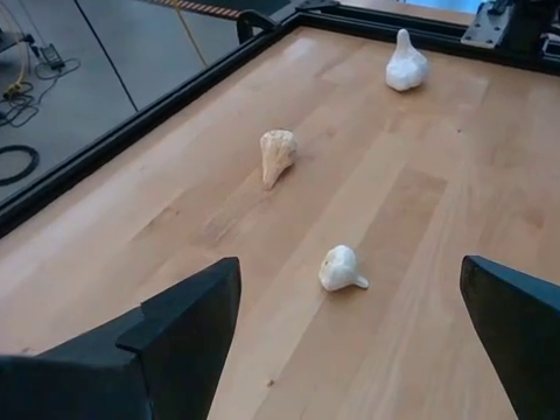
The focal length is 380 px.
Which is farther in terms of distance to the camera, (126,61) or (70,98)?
(126,61)

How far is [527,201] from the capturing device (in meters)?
0.345

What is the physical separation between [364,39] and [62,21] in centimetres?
336.4

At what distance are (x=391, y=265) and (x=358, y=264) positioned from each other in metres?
0.028

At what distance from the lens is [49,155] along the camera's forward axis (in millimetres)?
1919

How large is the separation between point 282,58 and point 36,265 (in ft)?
1.418

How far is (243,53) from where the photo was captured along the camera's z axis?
584 millimetres

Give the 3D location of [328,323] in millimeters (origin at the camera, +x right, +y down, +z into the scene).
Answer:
(37, 86, 284)

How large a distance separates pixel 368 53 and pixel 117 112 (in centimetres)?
188.9

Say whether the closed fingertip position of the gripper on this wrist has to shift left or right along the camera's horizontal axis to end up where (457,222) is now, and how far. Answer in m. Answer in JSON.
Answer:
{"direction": "right", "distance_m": 0.145}

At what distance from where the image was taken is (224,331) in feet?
0.307

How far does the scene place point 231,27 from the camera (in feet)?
9.460

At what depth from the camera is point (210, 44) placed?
269.0 cm

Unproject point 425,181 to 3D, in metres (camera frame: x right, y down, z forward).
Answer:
(0.150, -0.029, 0.378)

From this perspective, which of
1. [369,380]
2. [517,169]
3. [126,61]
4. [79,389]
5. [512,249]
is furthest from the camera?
[126,61]

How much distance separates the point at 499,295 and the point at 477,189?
31.8 cm

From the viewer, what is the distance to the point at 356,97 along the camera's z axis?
1.632 ft

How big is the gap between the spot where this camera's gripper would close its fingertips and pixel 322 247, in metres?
0.227

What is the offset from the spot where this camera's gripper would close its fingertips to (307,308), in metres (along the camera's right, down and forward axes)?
(0.002, 0.057, 0.186)

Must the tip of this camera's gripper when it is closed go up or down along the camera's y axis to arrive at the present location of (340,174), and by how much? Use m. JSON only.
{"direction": "up", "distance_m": 0.058}

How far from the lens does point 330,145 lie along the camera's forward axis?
0.433 meters

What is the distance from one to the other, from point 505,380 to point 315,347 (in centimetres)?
20.0

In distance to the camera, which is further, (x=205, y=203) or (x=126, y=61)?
(x=126, y=61)

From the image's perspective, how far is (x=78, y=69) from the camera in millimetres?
2558

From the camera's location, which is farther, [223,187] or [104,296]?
[223,187]

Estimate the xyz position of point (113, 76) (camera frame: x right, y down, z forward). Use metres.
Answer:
(-1.028, -0.831, 2.454)

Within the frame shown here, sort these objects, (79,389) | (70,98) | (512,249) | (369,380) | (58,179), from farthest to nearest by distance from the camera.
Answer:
1. (70,98)
2. (58,179)
3. (512,249)
4. (369,380)
5. (79,389)
